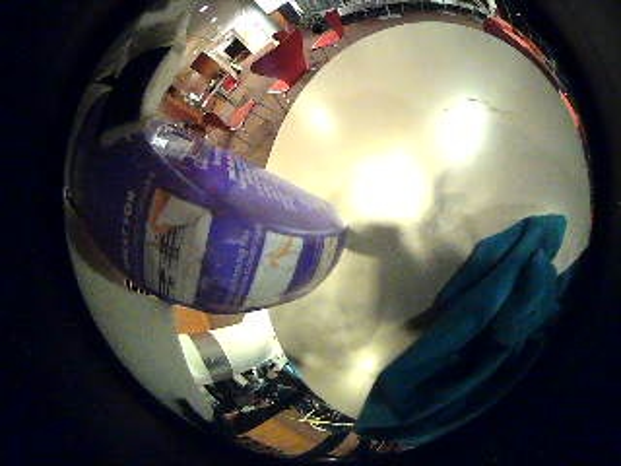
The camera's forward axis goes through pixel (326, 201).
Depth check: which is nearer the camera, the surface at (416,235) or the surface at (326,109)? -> The surface at (416,235).
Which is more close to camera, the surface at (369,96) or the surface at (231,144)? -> The surface at (369,96).
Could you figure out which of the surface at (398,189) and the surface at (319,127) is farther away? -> The surface at (319,127).
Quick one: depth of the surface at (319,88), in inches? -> 10.2 in.
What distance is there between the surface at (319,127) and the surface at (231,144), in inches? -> 106.1 in.
